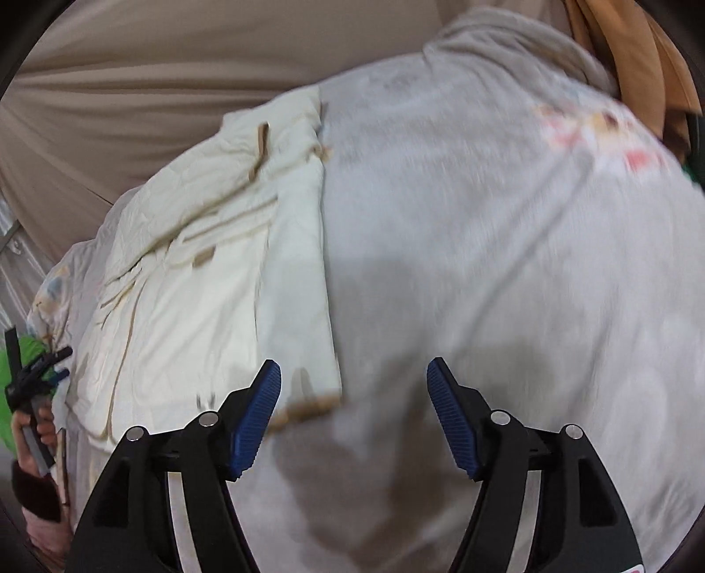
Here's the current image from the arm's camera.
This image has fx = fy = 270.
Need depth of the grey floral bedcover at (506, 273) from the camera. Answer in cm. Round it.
15 cm
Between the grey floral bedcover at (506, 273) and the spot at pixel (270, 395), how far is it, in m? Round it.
0.14 m
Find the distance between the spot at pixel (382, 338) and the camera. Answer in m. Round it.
0.16 m
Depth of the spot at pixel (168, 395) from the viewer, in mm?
161 mm
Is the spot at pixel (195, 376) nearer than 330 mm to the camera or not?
Yep
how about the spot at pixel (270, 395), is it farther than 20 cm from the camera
Nope
